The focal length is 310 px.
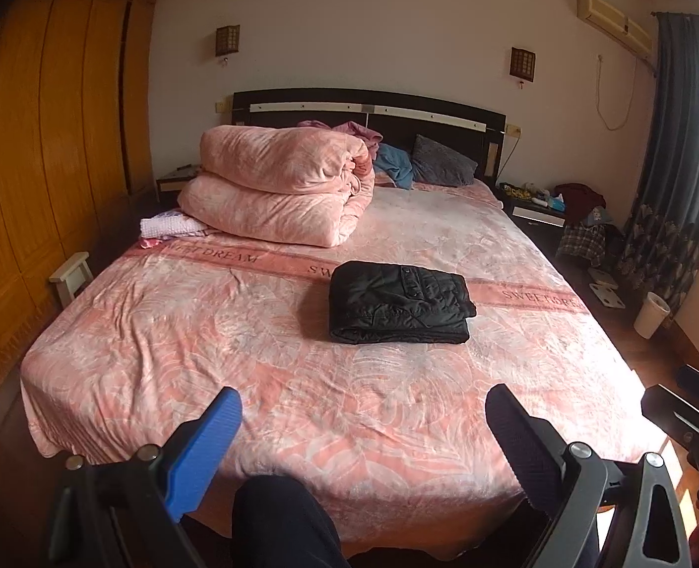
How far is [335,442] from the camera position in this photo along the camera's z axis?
435 mm

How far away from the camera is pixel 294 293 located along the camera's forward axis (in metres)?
0.771

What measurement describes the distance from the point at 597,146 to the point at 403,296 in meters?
2.487

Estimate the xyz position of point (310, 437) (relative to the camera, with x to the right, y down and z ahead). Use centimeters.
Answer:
(-6.4, 24.3, 43.8)

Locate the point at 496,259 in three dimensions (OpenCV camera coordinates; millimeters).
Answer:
(537, -96, 1024)

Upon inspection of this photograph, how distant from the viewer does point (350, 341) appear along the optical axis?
2.099 ft

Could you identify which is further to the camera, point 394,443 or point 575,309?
point 575,309

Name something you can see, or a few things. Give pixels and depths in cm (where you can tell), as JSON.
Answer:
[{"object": "pink bed", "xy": [174, 340], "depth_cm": 58.9}, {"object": "rolled pink duvet", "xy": [278, 186], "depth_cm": 93.8}, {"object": "wooden wardrobe", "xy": [40, 160]}, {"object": "folded white cloth", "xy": [167, 225], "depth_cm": 96.7}]

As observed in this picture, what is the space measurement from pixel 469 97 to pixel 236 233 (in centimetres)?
181.9

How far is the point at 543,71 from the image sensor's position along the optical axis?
1.507 meters

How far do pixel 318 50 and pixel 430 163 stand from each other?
1132mm

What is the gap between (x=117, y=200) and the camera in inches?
68.55

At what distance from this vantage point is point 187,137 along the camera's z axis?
1.991 metres

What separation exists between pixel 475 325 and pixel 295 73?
2.011 m

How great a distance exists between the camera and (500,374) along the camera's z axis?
57.0 cm

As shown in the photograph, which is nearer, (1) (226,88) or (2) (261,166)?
(2) (261,166)

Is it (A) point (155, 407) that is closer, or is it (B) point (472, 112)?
(A) point (155, 407)

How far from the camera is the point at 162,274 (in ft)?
2.657
